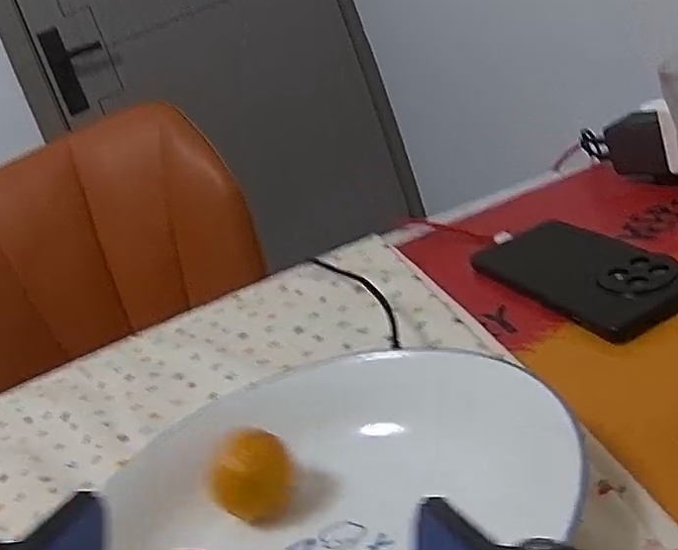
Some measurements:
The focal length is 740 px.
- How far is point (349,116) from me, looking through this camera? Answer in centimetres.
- 200.9 centimetres
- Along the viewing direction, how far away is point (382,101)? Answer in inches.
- 79.1 inches
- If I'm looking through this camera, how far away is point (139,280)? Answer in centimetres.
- 106.1 centimetres
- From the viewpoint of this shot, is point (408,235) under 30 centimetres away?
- no
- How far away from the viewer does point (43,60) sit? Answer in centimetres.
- 174.1 centimetres
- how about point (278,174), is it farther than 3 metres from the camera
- no
